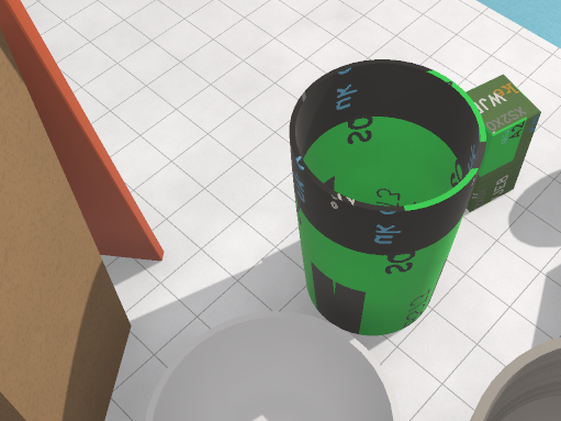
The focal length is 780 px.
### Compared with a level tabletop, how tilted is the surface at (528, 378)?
approximately 86°

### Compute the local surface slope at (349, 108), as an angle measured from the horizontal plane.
approximately 88°

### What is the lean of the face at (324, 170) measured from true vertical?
approximately 3°

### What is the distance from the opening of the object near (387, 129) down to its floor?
approximately 10.9 centimeters

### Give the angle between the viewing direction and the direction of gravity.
approximately 34°

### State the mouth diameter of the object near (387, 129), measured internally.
approximately 7.1 centimeters

